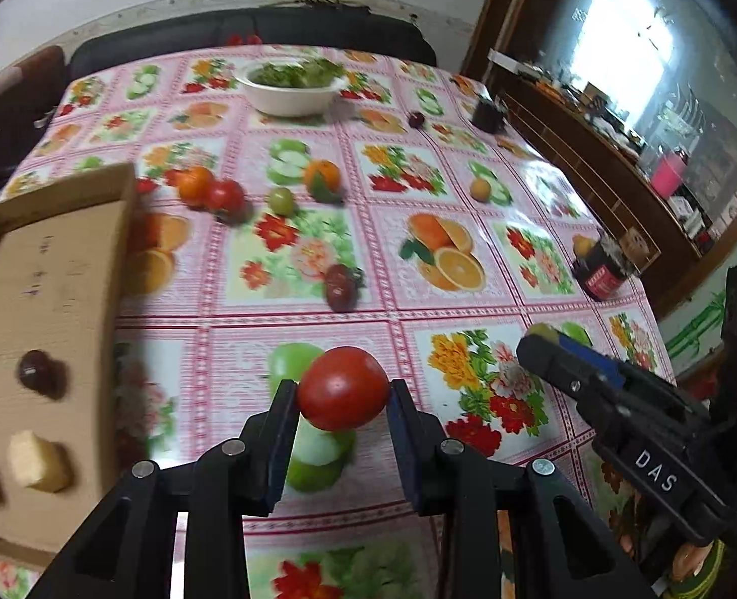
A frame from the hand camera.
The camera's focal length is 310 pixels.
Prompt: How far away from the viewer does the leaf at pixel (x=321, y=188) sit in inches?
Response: Approximately 9.6 inches.

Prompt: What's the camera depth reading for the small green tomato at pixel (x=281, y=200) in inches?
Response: Approximately 9.1 inches.

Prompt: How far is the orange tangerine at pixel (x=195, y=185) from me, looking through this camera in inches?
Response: Approximately 8.2 inches.

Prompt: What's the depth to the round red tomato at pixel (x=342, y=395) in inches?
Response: Approximately 4.1 inches.

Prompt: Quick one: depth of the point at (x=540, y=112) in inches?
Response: Approximately 35.0 inches.

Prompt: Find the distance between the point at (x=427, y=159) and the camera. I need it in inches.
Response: Approximately 13.7 inches.

